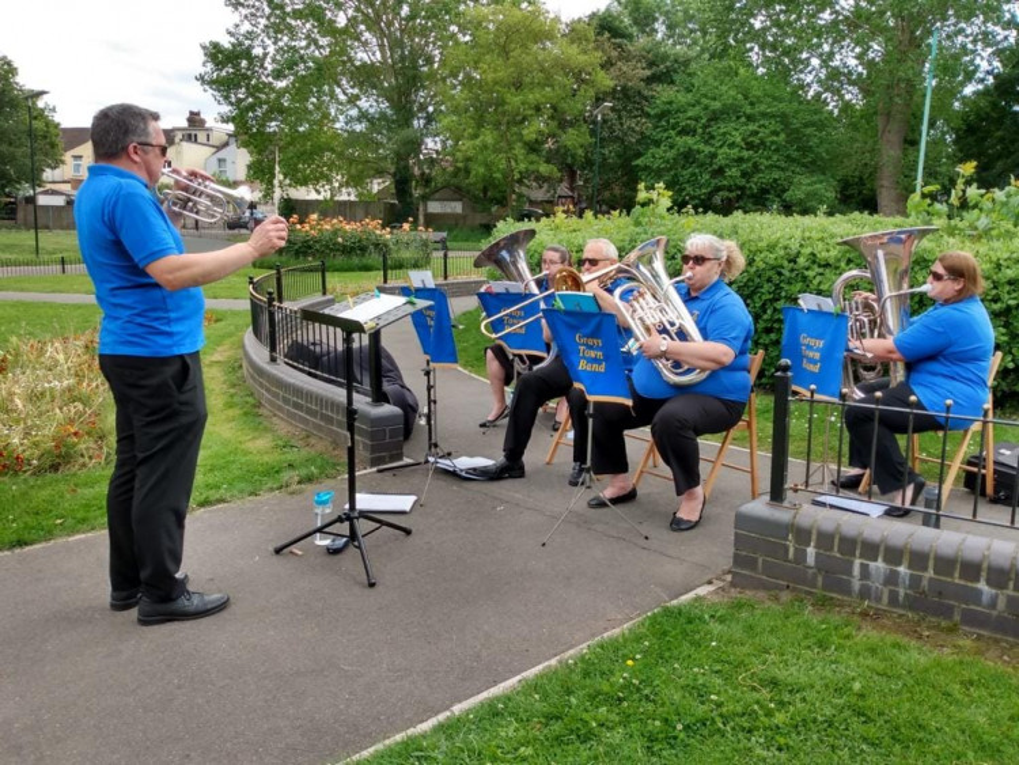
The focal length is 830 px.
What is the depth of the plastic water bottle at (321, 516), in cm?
469.1
